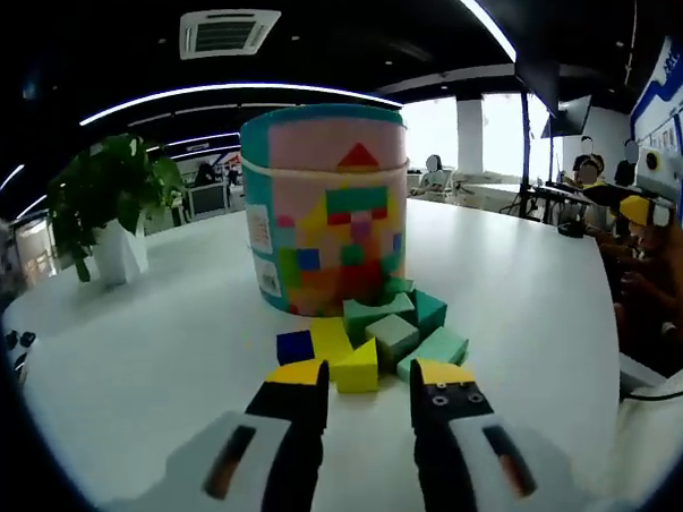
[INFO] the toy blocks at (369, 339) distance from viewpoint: 0.172 m
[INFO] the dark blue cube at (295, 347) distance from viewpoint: 0.178 m
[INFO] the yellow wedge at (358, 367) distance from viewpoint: 0.139 m
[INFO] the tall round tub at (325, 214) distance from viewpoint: 0.202 m
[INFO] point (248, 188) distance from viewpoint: 0.222 m
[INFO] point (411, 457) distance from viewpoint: 0.096 m
